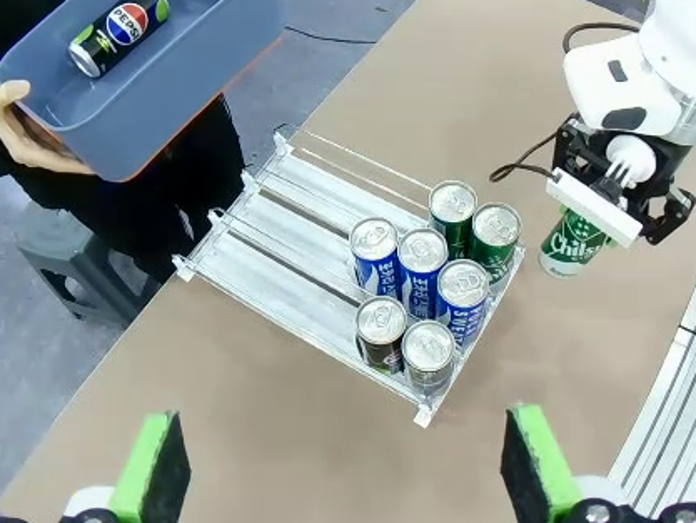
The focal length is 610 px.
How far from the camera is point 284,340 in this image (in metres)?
0.730

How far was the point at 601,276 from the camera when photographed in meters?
0.717

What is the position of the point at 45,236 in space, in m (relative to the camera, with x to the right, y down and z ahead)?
(-0.783, -0.058, 1.422)

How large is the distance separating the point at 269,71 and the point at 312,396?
176.2 centimetres

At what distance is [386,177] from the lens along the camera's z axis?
81.4 cm

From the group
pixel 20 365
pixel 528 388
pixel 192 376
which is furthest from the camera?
pixel 20 365

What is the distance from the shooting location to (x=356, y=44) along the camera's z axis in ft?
7.194

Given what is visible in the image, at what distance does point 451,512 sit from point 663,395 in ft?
1.234

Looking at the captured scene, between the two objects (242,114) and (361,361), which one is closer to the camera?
(361,361)

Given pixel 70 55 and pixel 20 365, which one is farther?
pixel 20 365

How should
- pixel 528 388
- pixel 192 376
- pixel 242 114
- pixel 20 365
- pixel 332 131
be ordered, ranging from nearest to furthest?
1. pixel 528 388
2. pixel 192 376
3. pixel 332 131
4. pixel 20 365
5. pixel 242 114

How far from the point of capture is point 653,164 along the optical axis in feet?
1.290

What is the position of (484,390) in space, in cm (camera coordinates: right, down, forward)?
(15.8, 15.0, 67.4)

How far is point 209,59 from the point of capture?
0.561 m

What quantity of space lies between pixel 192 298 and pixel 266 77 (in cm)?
160.0

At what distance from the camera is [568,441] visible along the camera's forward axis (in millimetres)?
636

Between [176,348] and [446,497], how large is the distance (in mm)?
377

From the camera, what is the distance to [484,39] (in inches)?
35.96

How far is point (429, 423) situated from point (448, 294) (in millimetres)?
174

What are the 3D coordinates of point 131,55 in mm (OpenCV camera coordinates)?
(-244, -228, 616)

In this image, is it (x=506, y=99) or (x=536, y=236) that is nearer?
(x=536, y=236)

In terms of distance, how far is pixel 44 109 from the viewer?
582 mm

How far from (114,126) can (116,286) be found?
1.096m
